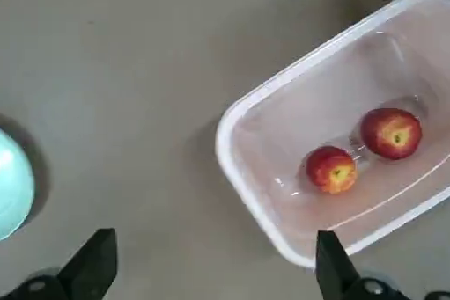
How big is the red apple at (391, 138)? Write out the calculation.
True size ~ 7.4 cm
Opposite edges: (391, 108), (391, 159)
Size in the image = 159 - 108 = 51 px
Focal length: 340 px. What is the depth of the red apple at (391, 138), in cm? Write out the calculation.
Depth = focal length * true size / size in the image = 340 * 7.4 / 51 = 49.3 cm
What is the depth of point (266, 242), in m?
0.56
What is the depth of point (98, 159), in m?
0.52
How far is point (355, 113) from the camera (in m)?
0.53
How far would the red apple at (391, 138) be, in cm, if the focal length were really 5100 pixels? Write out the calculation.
Depth = focal length * true size / size in the image = 5100 * 7.4 / 51 = 740.0 cm
